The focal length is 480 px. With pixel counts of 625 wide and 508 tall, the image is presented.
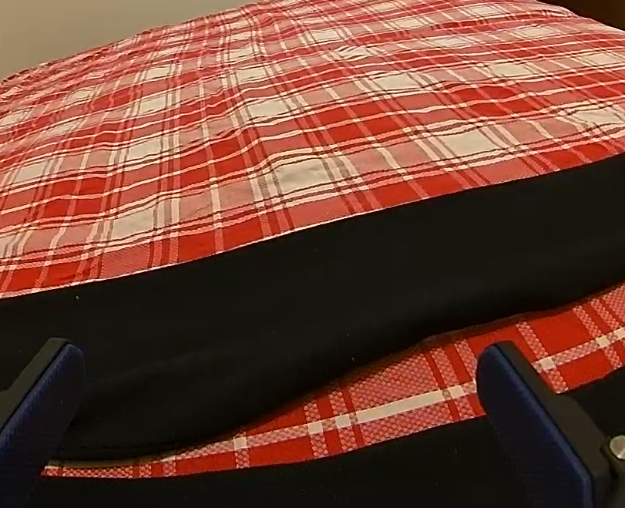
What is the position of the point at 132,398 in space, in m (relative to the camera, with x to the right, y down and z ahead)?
(-0.106, 0.089, 0.261)

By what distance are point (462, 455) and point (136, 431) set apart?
175 millimetres

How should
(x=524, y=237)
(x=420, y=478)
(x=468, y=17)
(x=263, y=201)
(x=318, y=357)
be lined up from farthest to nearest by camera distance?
(x=468, y=17) → (x=263, y=201) → (x=524, y=237) → (x=318, y=357) → (x=420, y=478)

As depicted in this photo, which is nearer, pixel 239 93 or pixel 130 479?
pixel 130 479

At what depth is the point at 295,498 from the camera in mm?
208

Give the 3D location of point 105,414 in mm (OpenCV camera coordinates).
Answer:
(-121, 99, 253)

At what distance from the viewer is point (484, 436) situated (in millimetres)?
217

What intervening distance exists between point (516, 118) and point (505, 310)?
0.27m

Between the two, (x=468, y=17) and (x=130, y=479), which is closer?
(x=130, y=479)

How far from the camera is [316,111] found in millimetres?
539

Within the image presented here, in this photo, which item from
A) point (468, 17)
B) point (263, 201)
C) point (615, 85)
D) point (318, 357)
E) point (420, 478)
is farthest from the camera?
point (468, 17)

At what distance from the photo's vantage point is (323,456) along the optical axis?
0.737 feet

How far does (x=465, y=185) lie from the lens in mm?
383

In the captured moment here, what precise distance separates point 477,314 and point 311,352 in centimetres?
10.3

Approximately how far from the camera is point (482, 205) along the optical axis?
1.169 feet

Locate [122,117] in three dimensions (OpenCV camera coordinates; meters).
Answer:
(-0.281, -0.199, 0.640)

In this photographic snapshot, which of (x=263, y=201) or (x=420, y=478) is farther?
(x=263, y=201)

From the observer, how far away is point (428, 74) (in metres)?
0.59

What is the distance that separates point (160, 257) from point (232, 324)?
0.346ft

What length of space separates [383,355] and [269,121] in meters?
0.35

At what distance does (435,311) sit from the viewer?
0.28m

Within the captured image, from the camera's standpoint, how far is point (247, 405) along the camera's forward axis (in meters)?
0.25

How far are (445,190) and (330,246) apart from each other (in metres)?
0.11
